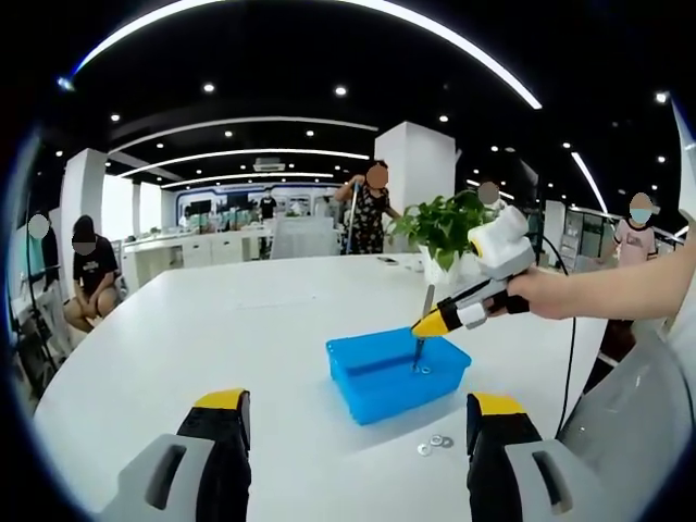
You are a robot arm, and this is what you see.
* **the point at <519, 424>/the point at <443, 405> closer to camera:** the point at <519, 424>
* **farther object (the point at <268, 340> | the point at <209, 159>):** the point at <209, 159>
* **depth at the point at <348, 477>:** 162 mm
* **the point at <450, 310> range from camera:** 263 mm
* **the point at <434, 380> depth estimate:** 250 mm
